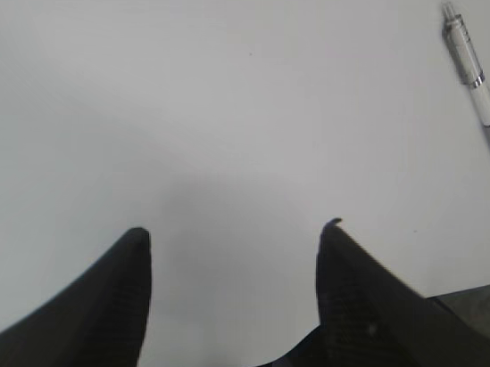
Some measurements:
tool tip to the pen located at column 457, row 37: 27.0cm
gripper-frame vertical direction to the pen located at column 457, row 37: up
